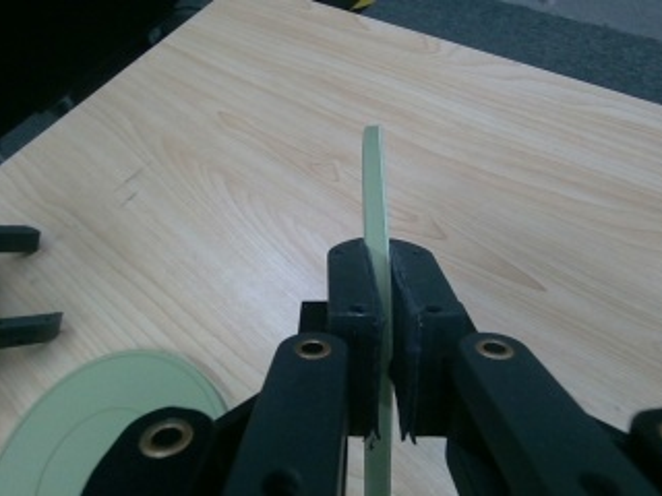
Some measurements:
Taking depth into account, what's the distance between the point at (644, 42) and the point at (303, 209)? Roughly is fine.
127 cm
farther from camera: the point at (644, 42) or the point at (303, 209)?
The point at (644, 42)
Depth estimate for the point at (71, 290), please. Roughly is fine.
35 cm
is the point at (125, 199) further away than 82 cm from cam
No
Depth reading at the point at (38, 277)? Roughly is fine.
37 cm
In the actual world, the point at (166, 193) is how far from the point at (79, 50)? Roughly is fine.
123 cm
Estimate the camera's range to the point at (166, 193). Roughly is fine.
39 cm
